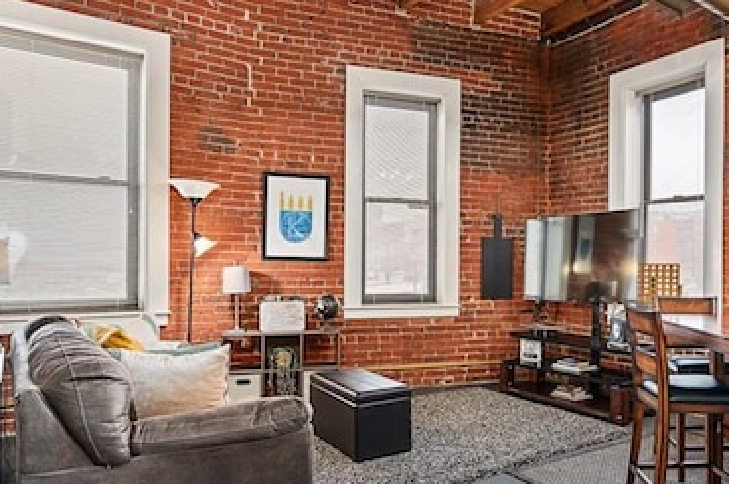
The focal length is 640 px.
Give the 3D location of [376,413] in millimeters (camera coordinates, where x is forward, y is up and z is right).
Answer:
(3858, -1040, 87)

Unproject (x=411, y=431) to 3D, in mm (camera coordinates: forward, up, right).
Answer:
(4269, -1282, 334)

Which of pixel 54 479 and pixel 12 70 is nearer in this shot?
pixel 54 479

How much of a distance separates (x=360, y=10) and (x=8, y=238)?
3.26 m

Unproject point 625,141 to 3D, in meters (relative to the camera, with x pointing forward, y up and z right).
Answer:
(5.41, 0.91, 2.34)

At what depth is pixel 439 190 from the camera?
5974 millimetres

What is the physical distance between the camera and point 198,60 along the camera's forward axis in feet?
17.3

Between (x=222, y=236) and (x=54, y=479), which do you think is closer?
(x=54, y=479)

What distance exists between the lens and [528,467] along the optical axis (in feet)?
12.0

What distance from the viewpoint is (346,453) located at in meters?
3.94

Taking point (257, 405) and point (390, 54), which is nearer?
point (257, 405)

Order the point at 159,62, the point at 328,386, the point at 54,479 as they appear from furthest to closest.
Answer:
the point at 159,62 → the point at 328,386 → the point at 54,479

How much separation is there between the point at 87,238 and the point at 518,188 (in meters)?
3.76

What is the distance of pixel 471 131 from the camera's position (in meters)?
6.05

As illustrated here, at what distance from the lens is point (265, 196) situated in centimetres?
548

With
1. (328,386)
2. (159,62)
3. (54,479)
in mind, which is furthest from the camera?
(159,62)

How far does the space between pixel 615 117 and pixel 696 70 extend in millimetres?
879

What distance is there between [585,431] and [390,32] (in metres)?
3.85

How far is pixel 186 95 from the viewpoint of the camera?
5.24 meters

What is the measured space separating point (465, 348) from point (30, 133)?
3.84m

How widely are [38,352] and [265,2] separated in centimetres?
380

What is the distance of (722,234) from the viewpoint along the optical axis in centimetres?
443

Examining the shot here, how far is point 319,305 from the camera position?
5.34m
